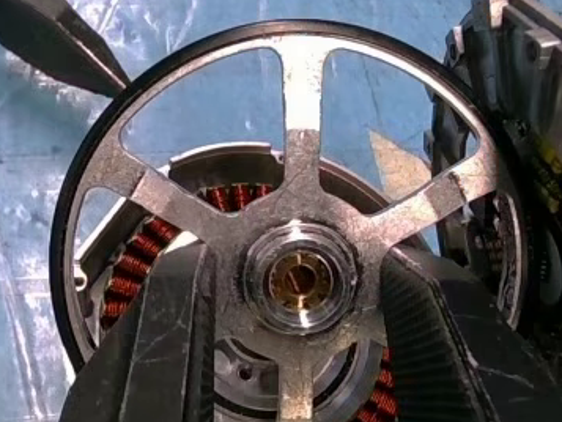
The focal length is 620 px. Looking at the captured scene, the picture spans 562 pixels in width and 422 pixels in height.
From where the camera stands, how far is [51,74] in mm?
185

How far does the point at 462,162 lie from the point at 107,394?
66mm

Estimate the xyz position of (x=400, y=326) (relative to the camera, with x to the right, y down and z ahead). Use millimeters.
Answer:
(17, 16, 90)

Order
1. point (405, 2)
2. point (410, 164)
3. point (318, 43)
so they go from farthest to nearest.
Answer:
1. point (405, 2)
2. point (410, 164)
3. point (318, 43)

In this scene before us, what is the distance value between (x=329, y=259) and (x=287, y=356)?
0.058ft

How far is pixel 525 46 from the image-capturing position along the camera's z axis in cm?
9.6

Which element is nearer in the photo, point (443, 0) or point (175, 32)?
point (175, 32)

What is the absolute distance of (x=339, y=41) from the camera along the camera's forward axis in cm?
9.7

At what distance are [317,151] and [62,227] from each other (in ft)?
0.145

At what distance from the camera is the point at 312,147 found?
99mm

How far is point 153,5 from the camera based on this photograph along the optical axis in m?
0.236

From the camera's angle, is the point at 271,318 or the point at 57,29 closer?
the point at 271,318

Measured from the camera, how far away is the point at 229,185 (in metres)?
0.144

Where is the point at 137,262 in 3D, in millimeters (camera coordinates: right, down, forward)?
(-28, 10, 121)

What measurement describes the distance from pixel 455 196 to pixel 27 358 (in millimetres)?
121

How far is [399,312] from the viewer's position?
0.091 m

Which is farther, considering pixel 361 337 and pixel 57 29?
pixel 57 29

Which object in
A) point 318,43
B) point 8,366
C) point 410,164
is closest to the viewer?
point 318,43

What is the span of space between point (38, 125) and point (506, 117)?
15.1cm

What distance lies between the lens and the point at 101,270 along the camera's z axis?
0.391ft

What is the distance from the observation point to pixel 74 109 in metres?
0.205

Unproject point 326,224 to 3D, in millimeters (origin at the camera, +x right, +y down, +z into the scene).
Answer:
(7, 2, 99)

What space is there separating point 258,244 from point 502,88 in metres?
0.046
